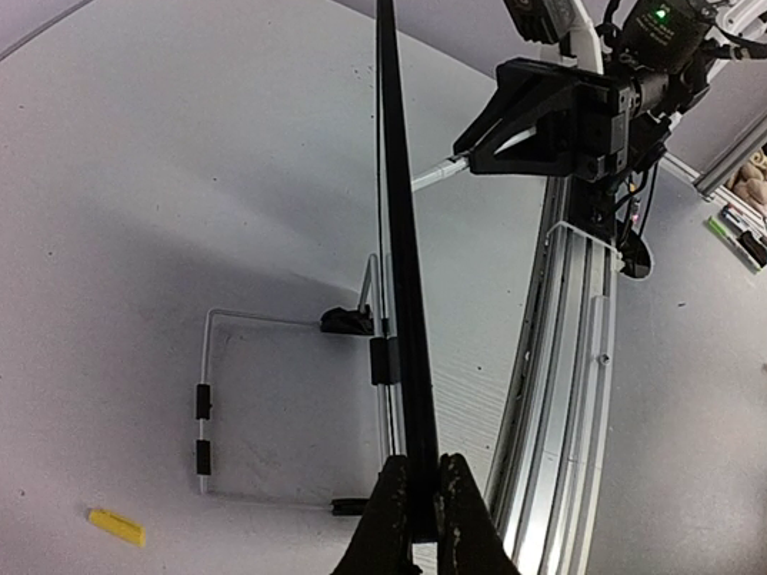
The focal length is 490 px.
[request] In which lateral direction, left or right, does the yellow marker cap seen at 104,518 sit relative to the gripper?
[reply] Left.
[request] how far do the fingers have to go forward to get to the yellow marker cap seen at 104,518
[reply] 7 cm.
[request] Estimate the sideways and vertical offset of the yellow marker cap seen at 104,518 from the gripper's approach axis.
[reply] 23 cm to the left, then 20 cm down.
